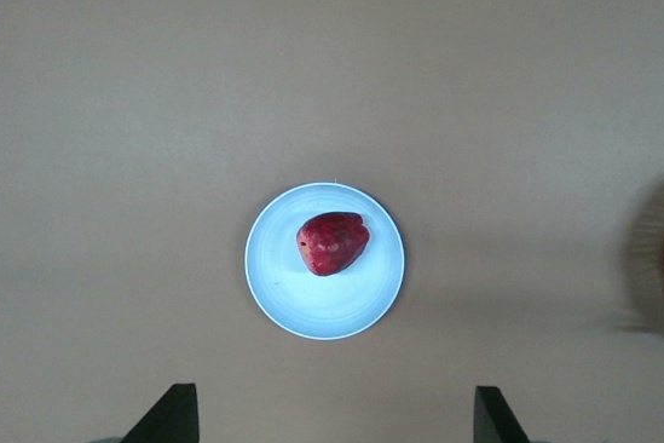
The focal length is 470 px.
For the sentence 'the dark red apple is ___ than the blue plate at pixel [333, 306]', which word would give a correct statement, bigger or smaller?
Smaller.
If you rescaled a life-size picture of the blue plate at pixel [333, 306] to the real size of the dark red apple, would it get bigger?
No.
